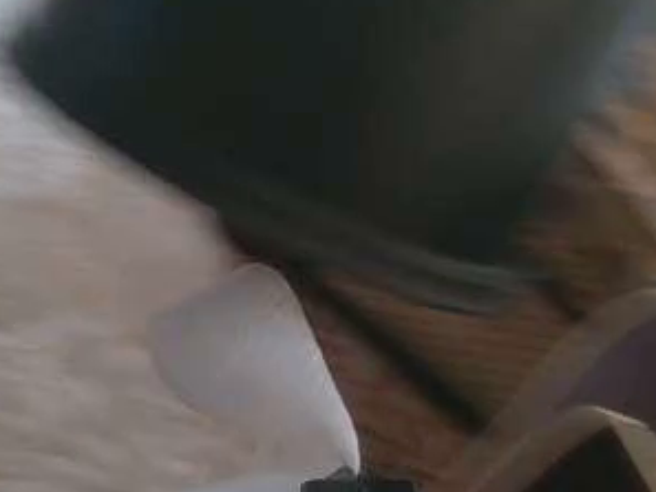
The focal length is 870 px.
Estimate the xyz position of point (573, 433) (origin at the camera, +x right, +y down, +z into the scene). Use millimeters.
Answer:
(193, 149, 677)

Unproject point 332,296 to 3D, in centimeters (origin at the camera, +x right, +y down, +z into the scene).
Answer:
(0.6, 7.2, 120.3)

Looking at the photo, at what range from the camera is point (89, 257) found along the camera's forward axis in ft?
2.738

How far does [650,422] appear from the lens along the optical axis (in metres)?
0.627

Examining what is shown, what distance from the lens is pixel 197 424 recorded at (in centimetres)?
78.7

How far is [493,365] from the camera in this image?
4.223 feet

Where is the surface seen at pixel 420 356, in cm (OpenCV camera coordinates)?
(13.7, 16.5, 127.8)

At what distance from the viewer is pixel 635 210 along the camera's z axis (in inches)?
41.51

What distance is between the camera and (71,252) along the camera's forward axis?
32.06 inches

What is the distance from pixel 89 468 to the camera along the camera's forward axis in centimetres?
63.3

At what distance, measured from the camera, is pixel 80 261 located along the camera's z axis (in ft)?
2.691

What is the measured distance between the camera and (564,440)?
0.680m

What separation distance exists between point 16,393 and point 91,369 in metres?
0.098
